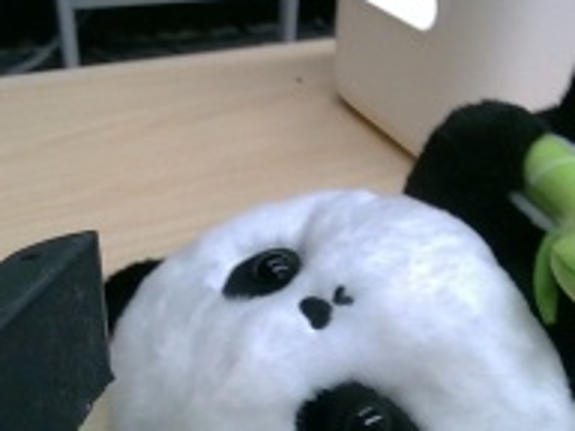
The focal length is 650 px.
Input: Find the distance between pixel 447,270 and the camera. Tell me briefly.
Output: Roughly 5.4 in.
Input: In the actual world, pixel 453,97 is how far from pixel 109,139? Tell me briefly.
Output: 8.4 in or so.
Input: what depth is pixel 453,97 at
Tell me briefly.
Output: Estimated at 14.2 in.
